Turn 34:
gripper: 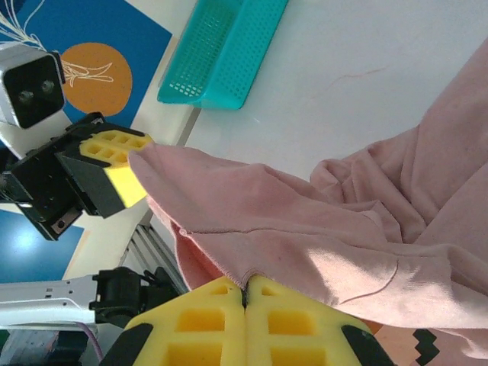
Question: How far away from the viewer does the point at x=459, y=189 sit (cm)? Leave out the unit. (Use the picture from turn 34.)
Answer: 24.9

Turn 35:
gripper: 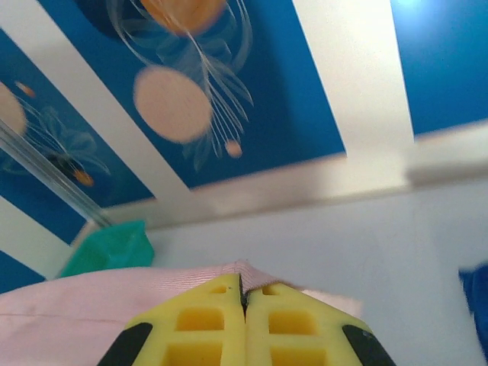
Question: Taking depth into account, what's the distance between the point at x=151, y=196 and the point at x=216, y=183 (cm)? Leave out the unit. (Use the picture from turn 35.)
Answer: 22.3

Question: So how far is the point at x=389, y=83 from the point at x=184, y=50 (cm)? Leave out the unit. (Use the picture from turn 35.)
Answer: 36.0

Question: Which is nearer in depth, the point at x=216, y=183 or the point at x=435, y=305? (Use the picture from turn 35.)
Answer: point at x=435, y=305

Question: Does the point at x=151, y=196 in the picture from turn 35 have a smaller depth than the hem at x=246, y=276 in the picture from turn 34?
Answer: no

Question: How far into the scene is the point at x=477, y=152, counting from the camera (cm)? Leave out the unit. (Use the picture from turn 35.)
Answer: 54.9

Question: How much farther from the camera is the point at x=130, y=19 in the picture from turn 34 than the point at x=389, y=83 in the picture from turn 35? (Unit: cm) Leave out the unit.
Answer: 18.7

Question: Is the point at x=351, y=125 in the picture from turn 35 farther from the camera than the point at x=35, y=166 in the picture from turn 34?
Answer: yes

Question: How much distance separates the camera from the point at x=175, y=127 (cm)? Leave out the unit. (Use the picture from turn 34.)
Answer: 81.2

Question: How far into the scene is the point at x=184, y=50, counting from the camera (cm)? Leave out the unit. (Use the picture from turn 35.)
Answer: 53.7

